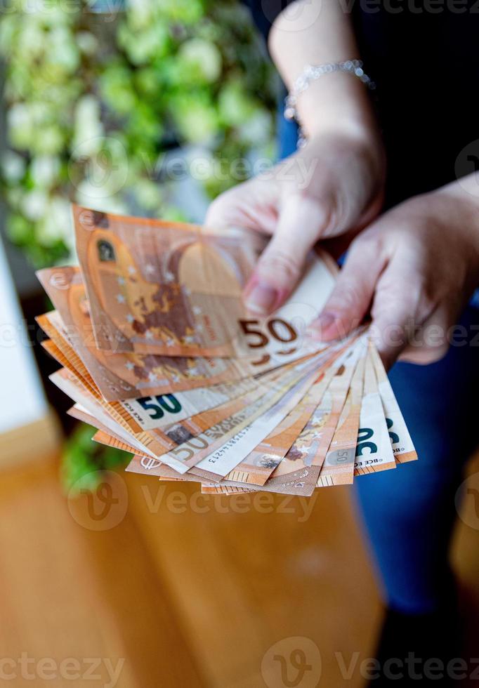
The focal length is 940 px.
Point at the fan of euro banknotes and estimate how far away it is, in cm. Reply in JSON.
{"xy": [214, 364], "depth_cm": 49.6}
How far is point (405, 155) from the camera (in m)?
0.56
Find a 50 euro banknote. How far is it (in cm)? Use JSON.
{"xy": [189, 290], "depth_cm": 53.1}
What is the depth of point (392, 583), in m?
0.66
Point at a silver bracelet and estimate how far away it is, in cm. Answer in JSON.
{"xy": [312, 77], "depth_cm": 54.8}
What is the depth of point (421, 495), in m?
0.60
